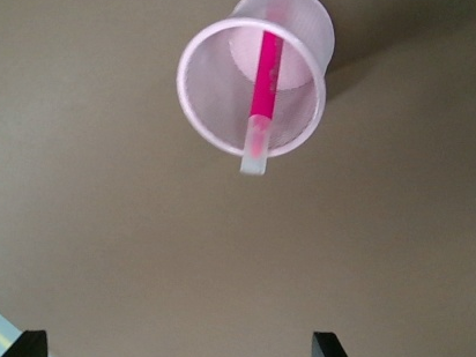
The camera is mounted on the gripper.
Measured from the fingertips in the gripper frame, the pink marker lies 4.6 cm to the right, 12.0 cm up and 12.0 cm forward.
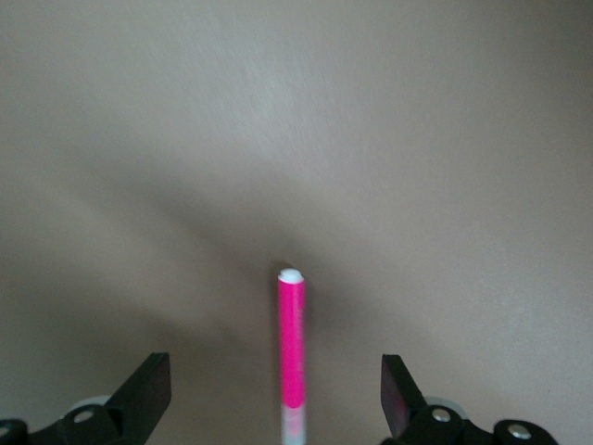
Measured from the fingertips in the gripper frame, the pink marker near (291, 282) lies 0.5 cm to the right, 2.4 cm up and 5.3 cm forward.
